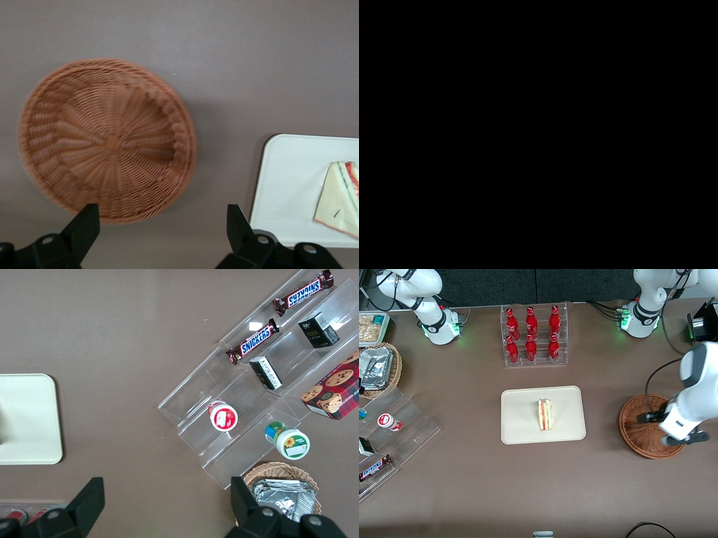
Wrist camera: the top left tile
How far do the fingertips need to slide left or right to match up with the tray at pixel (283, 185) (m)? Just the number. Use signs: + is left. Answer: -0.230
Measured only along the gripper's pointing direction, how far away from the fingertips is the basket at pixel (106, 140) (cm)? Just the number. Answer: 24.4
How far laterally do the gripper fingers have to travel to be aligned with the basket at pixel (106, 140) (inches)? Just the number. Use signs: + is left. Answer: +4.9
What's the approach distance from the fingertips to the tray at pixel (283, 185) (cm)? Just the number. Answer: 27.9
